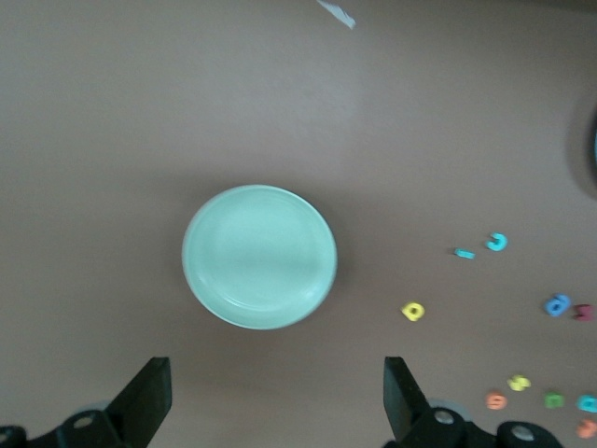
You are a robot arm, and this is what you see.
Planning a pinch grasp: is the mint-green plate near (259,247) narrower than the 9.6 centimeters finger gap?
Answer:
No.
